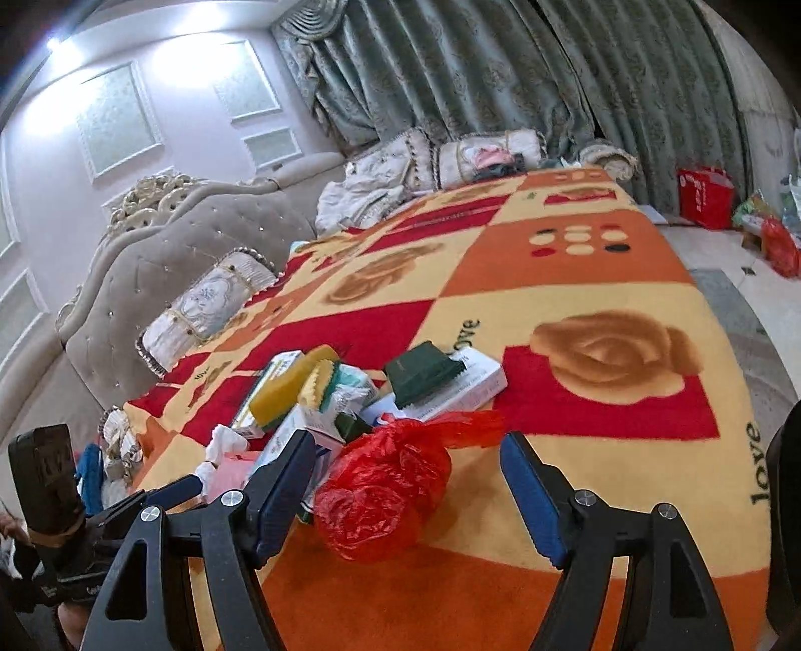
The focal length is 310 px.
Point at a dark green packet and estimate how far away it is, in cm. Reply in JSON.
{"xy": [426, 373], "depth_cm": 21.1}
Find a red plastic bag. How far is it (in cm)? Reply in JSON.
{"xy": [385, 491], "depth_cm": 13.5}
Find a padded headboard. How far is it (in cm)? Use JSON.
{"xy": [165, 261], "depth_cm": 97.5}
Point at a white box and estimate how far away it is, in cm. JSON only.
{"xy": [476, 383], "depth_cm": 20.5}
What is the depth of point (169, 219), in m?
1.060
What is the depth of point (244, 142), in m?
1.433
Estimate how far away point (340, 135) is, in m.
1.946
